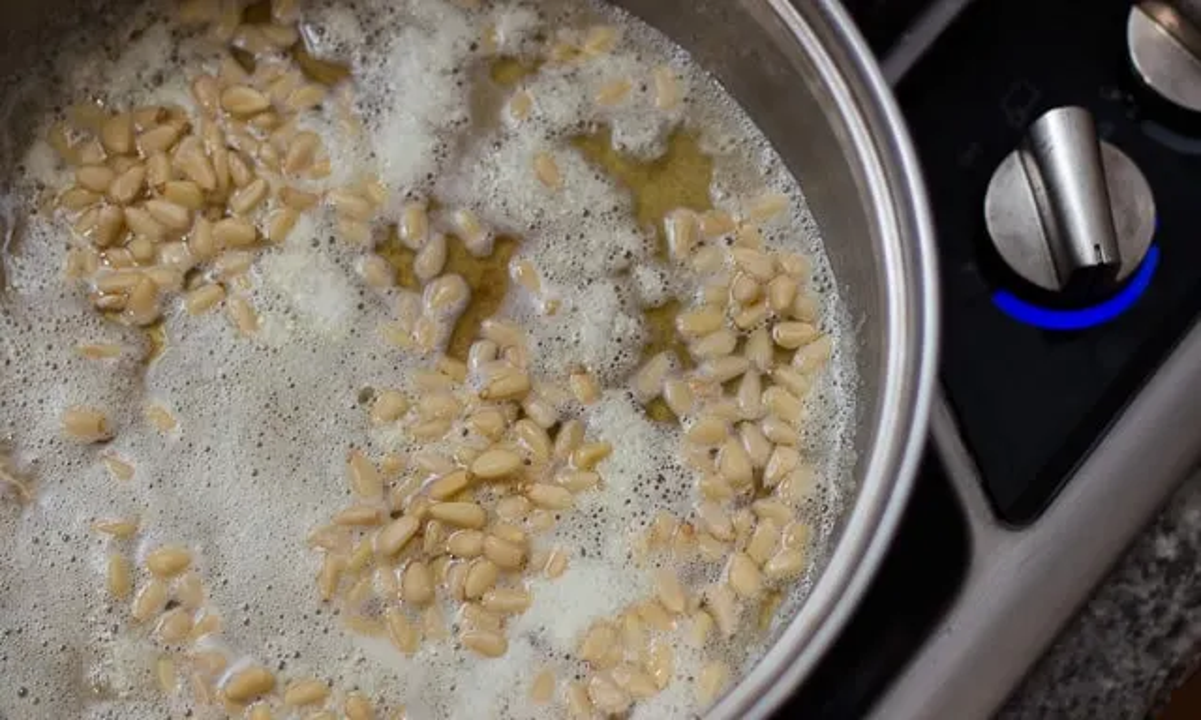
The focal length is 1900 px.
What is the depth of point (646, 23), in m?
0.565
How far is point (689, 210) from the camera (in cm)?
55.6
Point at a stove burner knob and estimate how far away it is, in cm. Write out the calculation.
Pixel: (1070, 209)
Edge pixels: (1040, 119), (1098, 293)
Size in pixels = √((1098 - 1040)² + (293 - 119)²) = 183 px
Physical size ≈ 5.0 cm
Distance = focal length · physical size / size in pixels = 1900 · 5.0 / 183 = 51.9 cm
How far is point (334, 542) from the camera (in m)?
0.536
